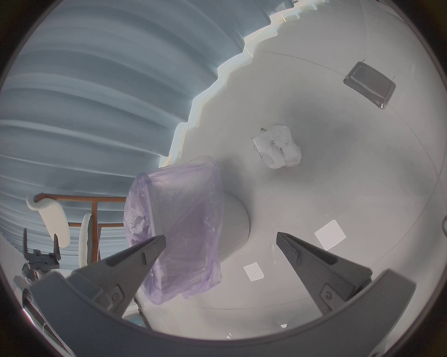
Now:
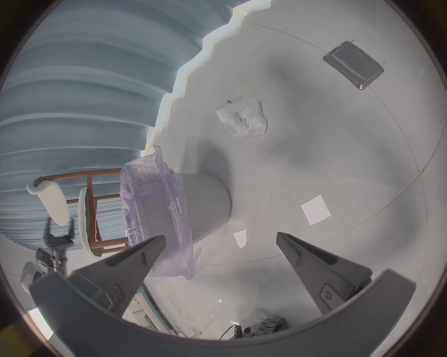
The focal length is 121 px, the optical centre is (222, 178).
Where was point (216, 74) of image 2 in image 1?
[236, 103]
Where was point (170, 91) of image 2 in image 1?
[186, 120]
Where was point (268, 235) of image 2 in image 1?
hidden
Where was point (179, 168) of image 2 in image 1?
hidden
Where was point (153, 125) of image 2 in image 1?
[166, 154]
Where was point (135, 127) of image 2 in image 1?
[148, 156]
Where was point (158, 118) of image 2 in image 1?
[172, 148]
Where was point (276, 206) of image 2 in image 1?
[318, 241]
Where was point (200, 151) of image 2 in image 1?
[222, 183]
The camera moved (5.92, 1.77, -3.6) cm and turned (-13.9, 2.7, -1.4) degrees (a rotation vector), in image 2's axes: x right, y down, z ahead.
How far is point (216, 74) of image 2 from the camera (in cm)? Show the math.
Same point in image 1: (236, 103)
Lens distortion: too large to triangulate
Depth by eye ≈ 34.4 cm
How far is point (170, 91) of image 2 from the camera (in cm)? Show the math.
Same point in image 1: (186, 120)
Lens distortion: too large to triangulate
Depth by eye ≈ 47.1 cm
